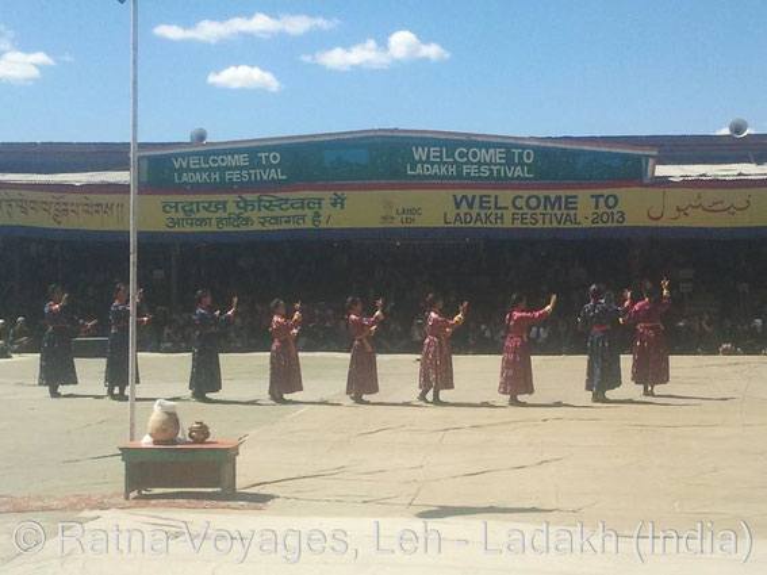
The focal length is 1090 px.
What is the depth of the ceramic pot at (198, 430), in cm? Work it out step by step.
Edge pixels: (187, 432), (210, 433)
Real size ~ 20.6 cm
Size in pixels = sqrt((210 - 187)**2 + (433 - 432)**2) = 23 px
Depth = focal length * real size / size in pixels = 1090 * 20.6 / 23 = 976.3 cm
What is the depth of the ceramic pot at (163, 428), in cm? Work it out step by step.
Edge pixels: (147, 428), (180, 428)
Real size ~ 28.4 cm
Size in pixels = 180 - 147 = 33 px
Depth = focal length * real size / size in pixels = 1090 * 28.4 / 33 = 938.1 cm
